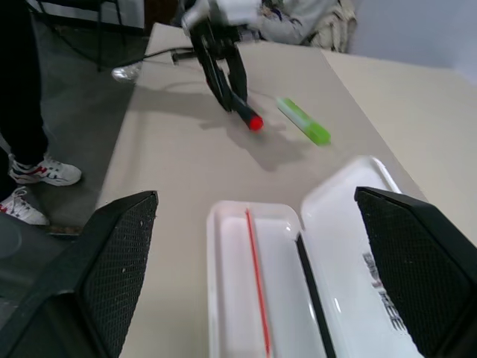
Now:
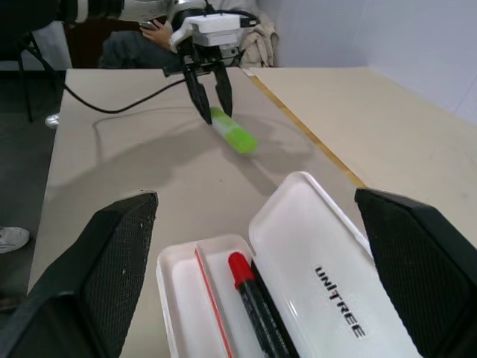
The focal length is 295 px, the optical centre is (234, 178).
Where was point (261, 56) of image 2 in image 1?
[334, 41]
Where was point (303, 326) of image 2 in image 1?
[341, 305]
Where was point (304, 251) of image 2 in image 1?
[357, 235]
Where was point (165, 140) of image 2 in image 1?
hidden
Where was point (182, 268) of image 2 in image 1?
[231, 225]
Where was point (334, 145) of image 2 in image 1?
[399, 143]
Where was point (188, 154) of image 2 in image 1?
hidden
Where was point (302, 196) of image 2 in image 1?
[366, 181]
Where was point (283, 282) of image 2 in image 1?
[328, 260]
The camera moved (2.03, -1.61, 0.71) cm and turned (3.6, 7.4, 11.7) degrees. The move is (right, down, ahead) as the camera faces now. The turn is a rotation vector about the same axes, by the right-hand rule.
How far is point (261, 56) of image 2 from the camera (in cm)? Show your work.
Same point in image 1: (334, 41)
Lens distortion: small
Corrected for the turn = (334, 41) rotated by (-3.6, -7.4, -11.7) degrees = (265, 54)
Disparity in x = 265 − 261 = 4 px, too small to triangulate
Depth ≈ 127.1 cm
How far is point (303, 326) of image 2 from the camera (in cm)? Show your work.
Same point in image 1: (341, 305)
Lens distortion: small
Corrected for the turn = (341, 305) rotated by (-3.6, -7.4, -11.7) degrees = (327, 301)
Disparity in y = 301 − 326 = -25 px
Pixels from centre = 301 − 178 = 123 px
Depth = (focal length × move down − pixels from centre × move ahead) / disparity = (295 × (-1.61) − 123 × 0.71) / (-25) = (-474.95 − 87.33) / (-25) = -562.28 / (-25) = 22.5 cm
